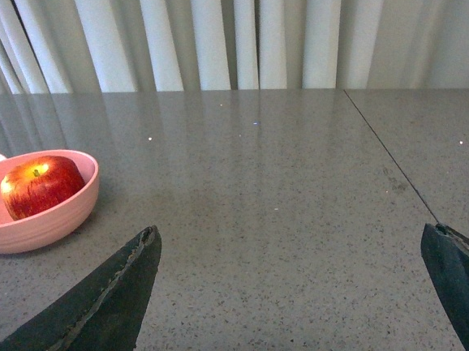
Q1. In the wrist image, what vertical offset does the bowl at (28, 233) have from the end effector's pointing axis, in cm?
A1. 11.3 centimetres down

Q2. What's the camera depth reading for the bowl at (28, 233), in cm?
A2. 26.1 centimetres

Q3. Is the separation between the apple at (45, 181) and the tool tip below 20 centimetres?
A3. No

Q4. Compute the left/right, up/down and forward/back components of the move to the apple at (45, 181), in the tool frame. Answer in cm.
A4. 20.4 centimetres left, 9.6 centimetres down, 17.1 centimetres forward

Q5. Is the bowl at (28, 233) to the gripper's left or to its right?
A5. Left

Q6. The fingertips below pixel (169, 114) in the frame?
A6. Yes

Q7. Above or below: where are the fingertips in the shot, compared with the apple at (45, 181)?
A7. Below

